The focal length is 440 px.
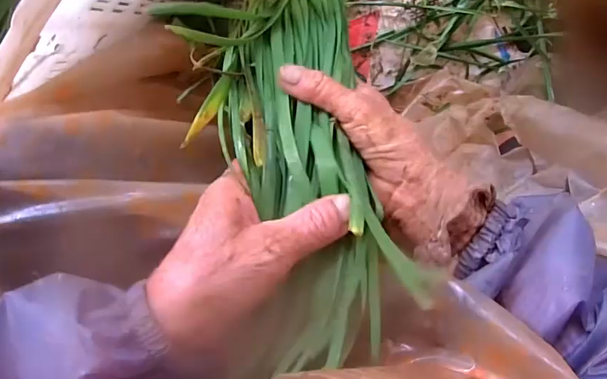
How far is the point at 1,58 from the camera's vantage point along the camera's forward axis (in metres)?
0.276

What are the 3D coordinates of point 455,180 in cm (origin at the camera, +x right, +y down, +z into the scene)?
(9.2, -0.6, 25.8)

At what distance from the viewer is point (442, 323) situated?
0.828 feet

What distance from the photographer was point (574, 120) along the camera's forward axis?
34.5 cm

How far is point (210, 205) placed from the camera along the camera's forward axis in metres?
0.222

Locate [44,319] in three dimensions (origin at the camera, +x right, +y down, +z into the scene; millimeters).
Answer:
(-128, 64, 185)

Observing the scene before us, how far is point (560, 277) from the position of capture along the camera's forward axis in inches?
9.20

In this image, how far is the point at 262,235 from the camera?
209 mm

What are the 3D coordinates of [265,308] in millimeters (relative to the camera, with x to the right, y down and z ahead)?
(-19, 61, 220)

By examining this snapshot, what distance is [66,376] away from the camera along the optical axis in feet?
0.550

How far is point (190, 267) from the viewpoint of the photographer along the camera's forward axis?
19.8 centimetres

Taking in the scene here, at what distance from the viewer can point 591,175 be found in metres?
0.338
